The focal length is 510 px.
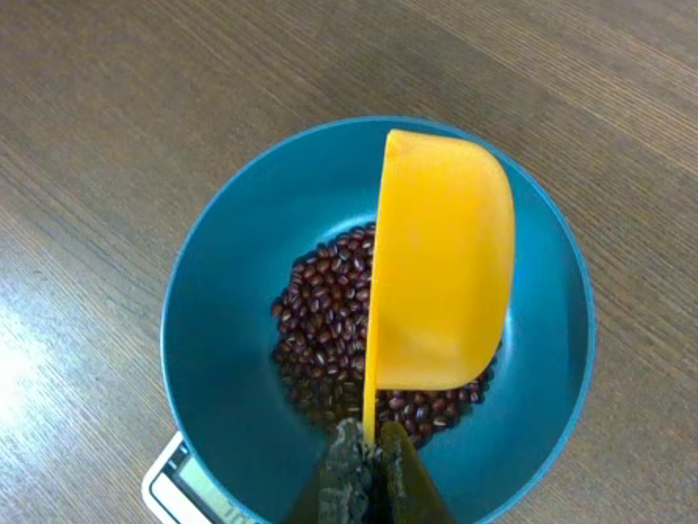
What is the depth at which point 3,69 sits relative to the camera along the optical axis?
1.324 ft

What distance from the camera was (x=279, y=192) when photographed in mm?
241

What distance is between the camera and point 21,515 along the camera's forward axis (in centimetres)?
31.3

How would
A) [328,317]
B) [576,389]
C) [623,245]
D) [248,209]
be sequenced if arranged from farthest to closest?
[623,245] → [328,317] → [248,209] → [576,389]

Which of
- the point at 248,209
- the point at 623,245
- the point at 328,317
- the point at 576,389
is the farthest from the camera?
the point at 623,245

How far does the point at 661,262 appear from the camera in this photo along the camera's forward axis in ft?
0.898

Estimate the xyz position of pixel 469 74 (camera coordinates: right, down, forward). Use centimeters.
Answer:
(7.8, -12.1, 32.4)

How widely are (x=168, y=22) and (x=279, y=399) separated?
297 mm

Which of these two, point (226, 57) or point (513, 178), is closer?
point (513, 178)

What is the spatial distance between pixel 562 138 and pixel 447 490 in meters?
0.213

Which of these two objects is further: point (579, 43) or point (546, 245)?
point (579, 43)

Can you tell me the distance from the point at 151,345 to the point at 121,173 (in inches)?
4.87

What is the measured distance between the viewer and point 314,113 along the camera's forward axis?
340mm

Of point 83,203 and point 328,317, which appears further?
point 83,203

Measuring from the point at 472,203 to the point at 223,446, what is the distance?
153mm

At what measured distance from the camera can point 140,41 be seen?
384 millimetres

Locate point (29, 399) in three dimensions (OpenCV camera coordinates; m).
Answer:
(-0.201, 0.087, 0.330)

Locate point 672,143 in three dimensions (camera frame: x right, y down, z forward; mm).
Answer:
(191, -70, 288)

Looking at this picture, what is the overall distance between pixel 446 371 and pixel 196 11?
370 millimetres

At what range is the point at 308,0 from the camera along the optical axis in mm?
363

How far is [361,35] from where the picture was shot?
348 mm

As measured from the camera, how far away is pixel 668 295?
10.58 inches

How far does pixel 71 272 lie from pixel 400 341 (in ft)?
1.029
